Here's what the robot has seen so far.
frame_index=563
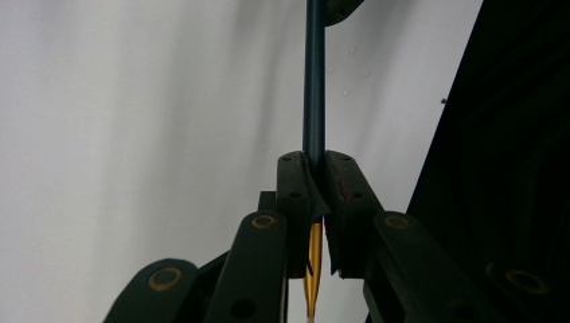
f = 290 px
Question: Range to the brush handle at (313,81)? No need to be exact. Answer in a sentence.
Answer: The distance between the lens and the brush handle at (313,81) is 88 millimeters.

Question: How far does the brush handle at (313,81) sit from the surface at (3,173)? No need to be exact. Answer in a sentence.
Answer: The vector from the surface at (3,173) to the brush handle at (313,81) has a length of 213 millimeters.

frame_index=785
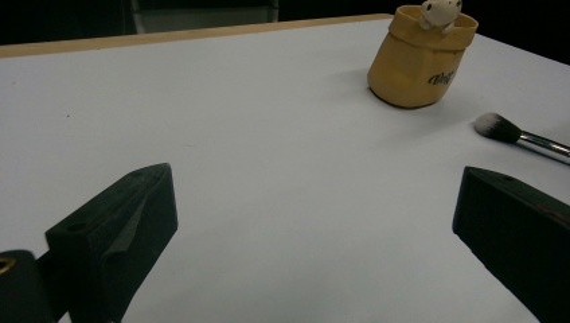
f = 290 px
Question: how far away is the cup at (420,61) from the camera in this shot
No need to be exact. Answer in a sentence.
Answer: The depth of the cup at (420,61) is 256 millimeters.

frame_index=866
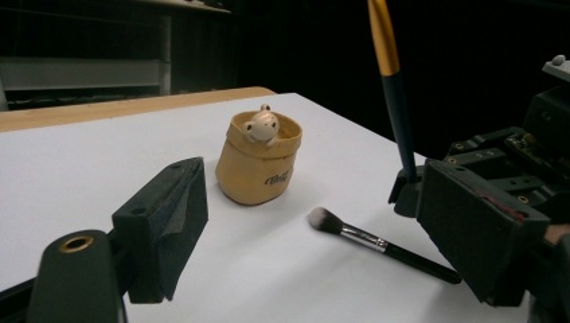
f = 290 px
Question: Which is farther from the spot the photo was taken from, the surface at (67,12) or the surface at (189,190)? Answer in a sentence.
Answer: Ranking the surface at (67,12) and the surface at (189,190) by depth, the farther comes out as the surface at (67,12).

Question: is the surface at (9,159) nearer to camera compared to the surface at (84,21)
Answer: Yes.

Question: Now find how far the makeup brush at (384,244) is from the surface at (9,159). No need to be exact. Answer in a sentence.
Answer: Between the surface at (9,159) and the makeup brush at (384,244), the distance is 378 millimeters.

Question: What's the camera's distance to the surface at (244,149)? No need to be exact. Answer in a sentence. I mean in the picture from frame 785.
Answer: Measured from the camera, the surface at (244,149) is 220 millimeters away.

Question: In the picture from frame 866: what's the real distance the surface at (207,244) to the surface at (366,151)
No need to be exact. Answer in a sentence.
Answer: The Euclidean distance from the surface at (207,244) to the surface at (366,151) measures 319 millimeters.

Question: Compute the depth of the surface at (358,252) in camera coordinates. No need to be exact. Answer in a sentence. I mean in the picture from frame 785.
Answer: The camera depth at the surface at (358,252) is 162 millimeters.

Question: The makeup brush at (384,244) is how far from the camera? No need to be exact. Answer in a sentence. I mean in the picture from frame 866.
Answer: The camera is separated from the makeup brush at (384,244) by 284 millimeters.

